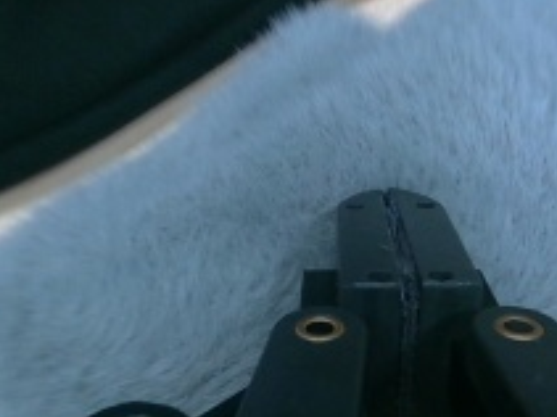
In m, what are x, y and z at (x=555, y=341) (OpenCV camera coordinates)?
(0.036, 0.017, 0.070)

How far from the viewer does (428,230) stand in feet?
0.321

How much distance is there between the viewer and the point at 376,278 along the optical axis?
8.5cm

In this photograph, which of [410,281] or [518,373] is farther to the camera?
[410,281]

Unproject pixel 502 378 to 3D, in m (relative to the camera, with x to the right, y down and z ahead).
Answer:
(0.026, 0.020, 0.063)

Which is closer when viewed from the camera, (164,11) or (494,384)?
(494,384)

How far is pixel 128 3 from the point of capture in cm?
14.3

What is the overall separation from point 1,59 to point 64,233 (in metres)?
0.043

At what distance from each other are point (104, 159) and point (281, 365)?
9.1 centimetres

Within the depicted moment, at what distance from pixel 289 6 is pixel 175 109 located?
3.8cm

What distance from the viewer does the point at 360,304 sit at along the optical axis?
0.270 feet

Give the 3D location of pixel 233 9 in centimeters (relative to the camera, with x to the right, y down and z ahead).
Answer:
(-1.0, -4.8, 14.5)

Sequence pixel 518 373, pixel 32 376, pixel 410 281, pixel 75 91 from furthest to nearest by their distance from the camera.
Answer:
pixel 75 91 → pixel 32 376 → pixel 410 281 → pixel 518 373

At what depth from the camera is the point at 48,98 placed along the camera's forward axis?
138mm

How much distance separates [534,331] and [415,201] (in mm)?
44

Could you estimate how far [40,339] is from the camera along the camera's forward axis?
0.373 ft

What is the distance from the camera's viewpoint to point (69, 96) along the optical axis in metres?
0.138

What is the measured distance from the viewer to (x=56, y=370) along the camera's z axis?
0.357ft

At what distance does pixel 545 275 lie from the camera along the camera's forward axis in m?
0.108

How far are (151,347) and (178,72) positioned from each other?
68mm

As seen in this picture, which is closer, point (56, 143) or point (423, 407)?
point (423, 407)

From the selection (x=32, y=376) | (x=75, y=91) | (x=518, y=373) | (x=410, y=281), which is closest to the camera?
(x=518, y=373)
